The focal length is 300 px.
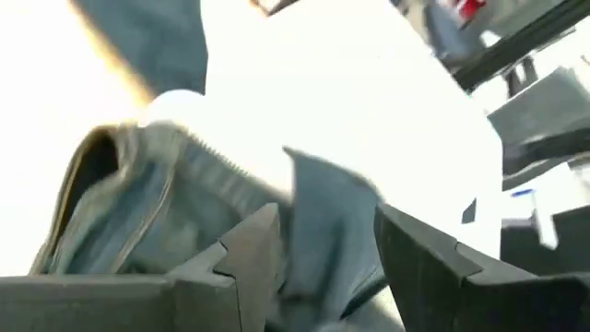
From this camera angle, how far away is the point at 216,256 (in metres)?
0.067

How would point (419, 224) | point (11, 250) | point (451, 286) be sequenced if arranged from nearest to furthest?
1. point (451, 286)
2. point (419, 224)
3. point (11, 250)

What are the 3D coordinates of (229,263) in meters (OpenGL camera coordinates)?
(-0.015, -0.020, -0.064)

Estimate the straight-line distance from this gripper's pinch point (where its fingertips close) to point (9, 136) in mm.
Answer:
383

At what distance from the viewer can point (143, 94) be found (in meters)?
0.420

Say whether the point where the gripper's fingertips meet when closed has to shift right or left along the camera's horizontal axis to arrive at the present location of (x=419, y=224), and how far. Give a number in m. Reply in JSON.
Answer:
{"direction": "right", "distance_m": 0.025}

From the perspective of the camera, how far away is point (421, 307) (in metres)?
0.075

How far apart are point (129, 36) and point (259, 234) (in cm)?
45.4

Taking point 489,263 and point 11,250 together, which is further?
point 11,250

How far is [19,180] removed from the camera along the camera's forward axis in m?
0.307

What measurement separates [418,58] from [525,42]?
0.239 m

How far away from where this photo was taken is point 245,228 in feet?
0.273

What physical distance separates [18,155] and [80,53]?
0.160 metres

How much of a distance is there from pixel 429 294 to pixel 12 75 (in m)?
0.468

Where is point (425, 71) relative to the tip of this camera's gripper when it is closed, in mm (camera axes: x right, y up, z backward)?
(179, 164, -331)

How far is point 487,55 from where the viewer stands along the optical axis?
554mm

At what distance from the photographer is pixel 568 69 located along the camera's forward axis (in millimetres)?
935

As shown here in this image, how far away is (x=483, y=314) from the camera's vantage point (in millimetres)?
53

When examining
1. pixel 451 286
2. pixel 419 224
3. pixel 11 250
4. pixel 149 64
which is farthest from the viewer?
pixel 149 64

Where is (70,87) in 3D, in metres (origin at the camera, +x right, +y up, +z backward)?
(-0.284, 0.103, -0.369)

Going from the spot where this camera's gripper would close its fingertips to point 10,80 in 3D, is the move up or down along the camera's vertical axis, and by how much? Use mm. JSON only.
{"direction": "up", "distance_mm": 120}

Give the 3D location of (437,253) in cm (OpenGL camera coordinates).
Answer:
(3.2, -1.9, -6.9)

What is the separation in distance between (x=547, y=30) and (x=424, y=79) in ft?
0.856

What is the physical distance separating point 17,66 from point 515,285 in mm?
488

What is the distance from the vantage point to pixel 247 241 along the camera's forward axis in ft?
0.246

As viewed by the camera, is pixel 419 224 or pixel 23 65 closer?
pixel 419 224

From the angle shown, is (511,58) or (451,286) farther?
(511,58)
